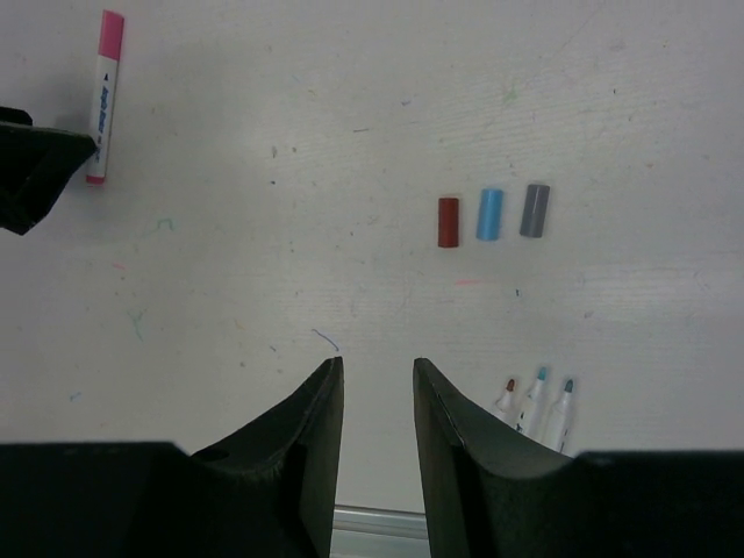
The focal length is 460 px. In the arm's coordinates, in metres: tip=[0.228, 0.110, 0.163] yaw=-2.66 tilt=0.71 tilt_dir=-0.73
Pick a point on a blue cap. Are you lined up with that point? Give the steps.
Blue cap: at (491, 214)
Where the gripper would land if lowered straight down: (449, 265)
Error right in the image ≈ 0.025 m
Error up in the image ≈ 0.033 m
Image right, in the arm's axes = (cos(yaw), sin(yaw)) = (cos(-2.66), sin(-2.66)) = (-0.886, -0.463)
Image up, in the arm's axes = (-sin(yaw), cos(yaw)) = (0.463, -0.886)
Move = error right × image right + error up × image up = 0.025 × (-0.886, -0.463) + 0.033 × (0.463, -0.886) = (-0.007, -0.041) m
New position = tip + move = (0.228, 0.110) + (-0.007, -0.041) = (0.221, 0.069) m
Distance to move = √((-0.007)² + (-0.041)²) = 0.042 m
Lined up (within 0.02 m)? 0.042 ≥ 0.02, so no
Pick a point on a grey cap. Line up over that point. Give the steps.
Grey cap: at (535, 210)
Where the gripper would land if lowered straight down: (449, 265)
Error right in the image ≈ 0.050 m
Error up in the image ≈ 0.036 m
Image right, in the arm's axes = (cos(yaw), sin(yaw)) = (cos(-2.66), sin(-2.66)) = (-0.886, -0.463)
Image up, in the arm's axes = (-sin(yaw), cos(yaw)) = (0.463, -0.886)
Move = error right × image right + error up × image up = 0.050 × (-0.886, -0.463) + 0.036 × (0.463, -0.886) = (-0.028, -0.055) m
New position = tip + move = (0.228, 0.110) + (-0.028, -0.055) = (0.200, 0.055) m
Distance to move = √((-0.028)² + (-0.055)²) = 0.062 m
Lined up already (within 0.02 m)? 0.062 ≥ 0.02, so no
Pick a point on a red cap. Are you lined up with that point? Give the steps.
Red cap: at (449, 220)
Where the gripper would land if lowered straight down: (449, 265)
Error right in the image ≈ 0.001 m
Error up in the image ≈ 0.029 m
Image right, in the arm's axes = (cos(yaw), sin(yaw)) = (cos(-2.66), sin(-2.66)) = (-0.886, -0.463)
Image up, in the arm's axes = (-sin(yaw), cos(yaw)) = (0.463, -0.886)
Move = error right × image right + error up × image up = 0.001 × (-0.886, -0.463) + 0.029 × (0.463, -0.886) = (0.013, -0.026) m
New position = tip + move = (0.228, 0.110) + (0.013, -0.026) = (0.241, 0.084) m
Distance to move = √(0.013² + (-0.026)²) = 0.029 m
Lined up (within 0.02 m)? 0.029 ≥ 0.02, so no
